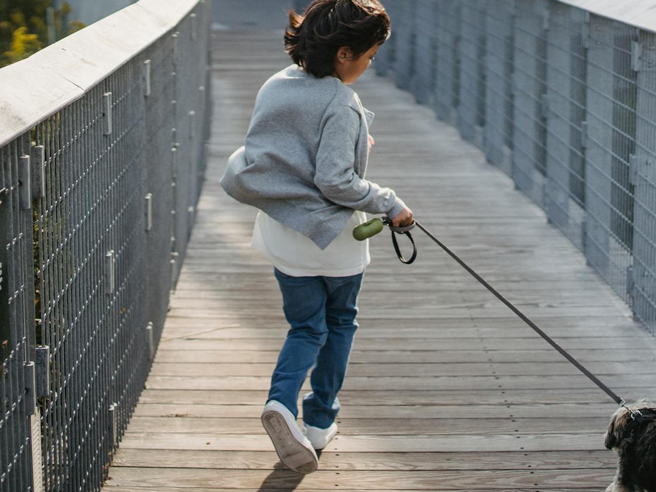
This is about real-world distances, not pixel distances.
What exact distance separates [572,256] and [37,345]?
13.8 feet

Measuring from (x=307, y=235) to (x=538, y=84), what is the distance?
4.09 meters

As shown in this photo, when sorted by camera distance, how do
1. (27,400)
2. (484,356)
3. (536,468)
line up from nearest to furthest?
(27,400) < (536,468) < (484,356)

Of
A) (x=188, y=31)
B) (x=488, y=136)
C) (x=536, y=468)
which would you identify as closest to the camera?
(x=536, y=468)

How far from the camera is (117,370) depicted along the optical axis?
4262 millimetres

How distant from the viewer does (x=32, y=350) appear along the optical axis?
3.00 metres

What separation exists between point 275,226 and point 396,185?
467cm

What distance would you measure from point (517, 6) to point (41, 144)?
5500mm

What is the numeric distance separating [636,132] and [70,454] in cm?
321

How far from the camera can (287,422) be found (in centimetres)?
385

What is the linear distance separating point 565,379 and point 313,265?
1.51 metres

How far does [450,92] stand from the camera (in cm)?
1072

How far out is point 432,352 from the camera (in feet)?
17.6

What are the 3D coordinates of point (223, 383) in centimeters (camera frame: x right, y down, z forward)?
(-42, 55, 502)

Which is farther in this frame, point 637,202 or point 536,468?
point 637,202

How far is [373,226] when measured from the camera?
3.90 metres

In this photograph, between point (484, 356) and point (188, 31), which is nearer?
point (484, 356)

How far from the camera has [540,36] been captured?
746 centimetres

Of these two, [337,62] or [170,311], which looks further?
[170,311]

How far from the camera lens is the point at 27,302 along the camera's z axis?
295cm

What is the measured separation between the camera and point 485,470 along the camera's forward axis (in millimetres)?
4192

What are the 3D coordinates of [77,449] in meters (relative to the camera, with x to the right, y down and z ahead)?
(-0.72, 0.59, 3.62)

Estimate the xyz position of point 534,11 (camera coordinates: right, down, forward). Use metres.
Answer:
(1.31, -1.48, 7.61)
